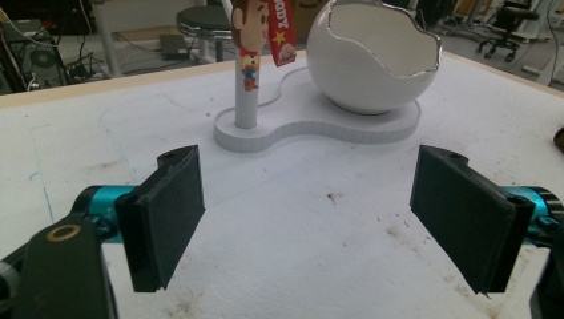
Compute the depth of the white post seen at 246,100 in camera coordinates. (Unit: centimeters)
Looks like 24.8 cm.
Is the white base plate seen at 319,130 or is the broken eggshell seen at 371,63 the farther one from the camera?
The more distant is the white base plate.
For my depth test, please say which of the spot at pixel 63,197 and the spot at pixel 145,37 is the farther object.
The farther one is the spot at pixel 145,37.
depth from camera for the spot at pixel 452,29
(Unit: centimeters)
Roughly 340.3 cm.
Tell me the distance between the cartoon figure charm seen at 249,40 and the white base plate seen at 319,130. (Unit: centimeters)
My estimate is 13.4 cm.
Which is at less depth: the spot at pixel 334,117 or the cartoon figure charm seen at 249,40?
The cartoon figure charm seen at 249,40.
